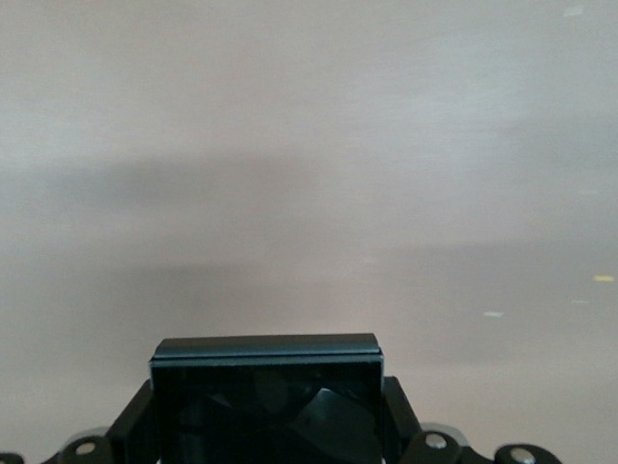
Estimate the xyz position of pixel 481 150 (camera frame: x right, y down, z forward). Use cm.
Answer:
(11.5, -5.4, 28.9)

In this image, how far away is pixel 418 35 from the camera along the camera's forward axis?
0.273m

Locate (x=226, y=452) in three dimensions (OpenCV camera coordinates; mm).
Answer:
(-27, 71, 137)

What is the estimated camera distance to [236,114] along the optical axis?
28.1cm

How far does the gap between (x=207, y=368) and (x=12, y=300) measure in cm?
24.9

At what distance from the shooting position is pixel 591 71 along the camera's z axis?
0.280 m

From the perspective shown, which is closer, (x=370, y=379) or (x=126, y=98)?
(x=370, y=379)

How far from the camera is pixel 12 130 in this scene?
28.1 centimetres

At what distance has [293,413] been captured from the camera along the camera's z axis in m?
0.136

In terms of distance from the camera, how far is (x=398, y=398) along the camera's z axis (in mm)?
134

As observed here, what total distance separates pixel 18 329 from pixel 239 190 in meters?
0.193

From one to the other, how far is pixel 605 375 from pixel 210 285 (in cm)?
30.0

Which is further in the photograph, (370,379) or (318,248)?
(318,248)

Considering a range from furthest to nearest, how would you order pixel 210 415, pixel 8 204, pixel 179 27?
pixel 8 204, pixel 179 27, pixel 210 415

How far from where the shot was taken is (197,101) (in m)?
0.279

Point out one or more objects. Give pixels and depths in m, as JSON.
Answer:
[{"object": "black phone", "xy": [265, 415], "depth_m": 0.136}]

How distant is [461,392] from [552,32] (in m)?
0.255

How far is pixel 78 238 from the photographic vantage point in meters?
0.296
